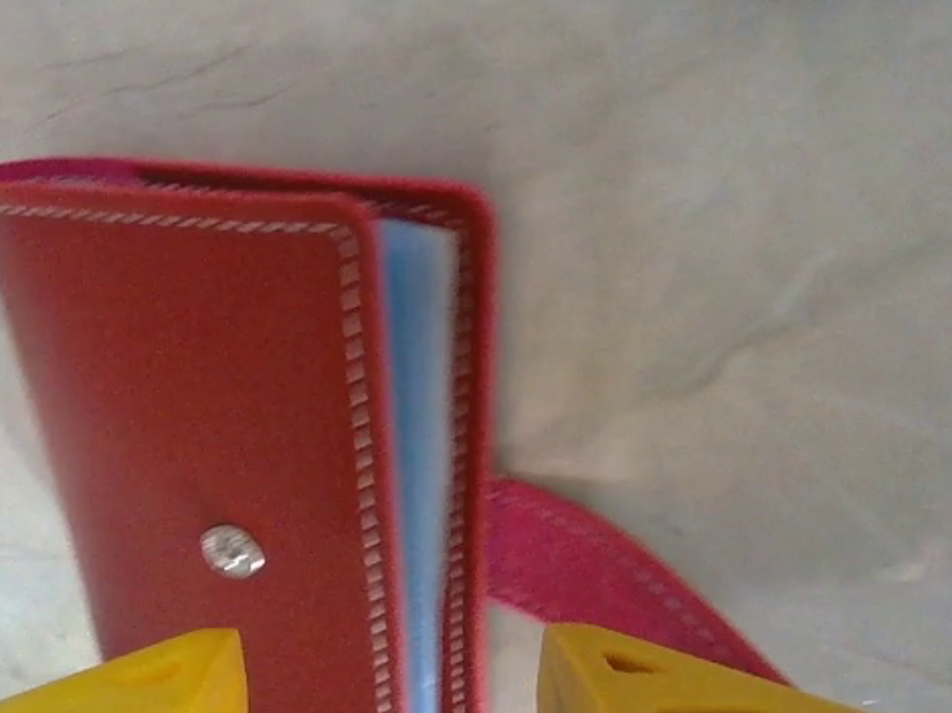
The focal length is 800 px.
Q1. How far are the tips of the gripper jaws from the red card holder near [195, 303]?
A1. 5.1 centimetres

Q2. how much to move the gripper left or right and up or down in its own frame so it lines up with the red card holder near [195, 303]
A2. left by 2.5 centimetres and up by 3.6 centimetres

